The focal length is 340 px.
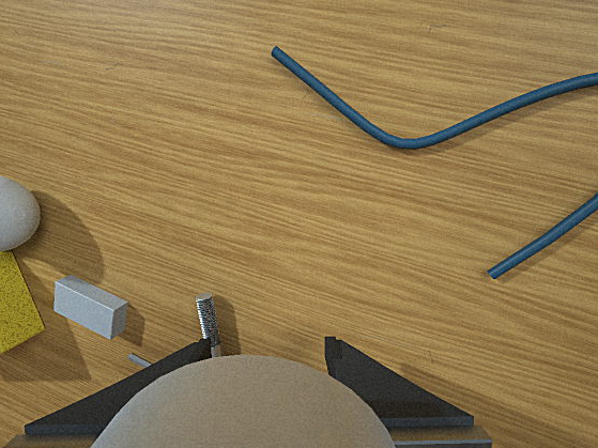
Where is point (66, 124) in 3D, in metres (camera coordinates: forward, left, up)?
(0.202, 0.141, 0.060)

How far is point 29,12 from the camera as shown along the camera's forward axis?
0.624 ft

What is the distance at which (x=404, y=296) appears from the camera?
17.1 centimetres

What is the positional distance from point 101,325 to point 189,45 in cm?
18.2

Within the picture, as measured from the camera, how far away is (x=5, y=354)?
27.9cm

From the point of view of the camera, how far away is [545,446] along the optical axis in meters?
0.170

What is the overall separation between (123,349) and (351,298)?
0.566ft

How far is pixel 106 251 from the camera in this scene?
0.219 m

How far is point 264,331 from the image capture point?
7.86 inches

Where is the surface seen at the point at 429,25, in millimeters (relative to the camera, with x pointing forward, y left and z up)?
(140, -53, 81)

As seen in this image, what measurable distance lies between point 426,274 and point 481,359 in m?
0.052

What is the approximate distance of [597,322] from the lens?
0.150m

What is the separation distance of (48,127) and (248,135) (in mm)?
134

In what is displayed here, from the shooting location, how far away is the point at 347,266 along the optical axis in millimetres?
175

